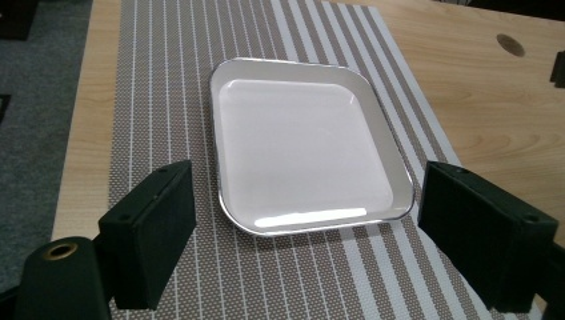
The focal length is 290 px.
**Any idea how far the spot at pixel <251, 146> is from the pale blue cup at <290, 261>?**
Pale blue cup not visible.

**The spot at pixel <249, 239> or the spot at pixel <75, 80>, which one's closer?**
The spot at pixel <249, 239>.

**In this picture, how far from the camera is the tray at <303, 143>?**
Approximately 9.5 inches.

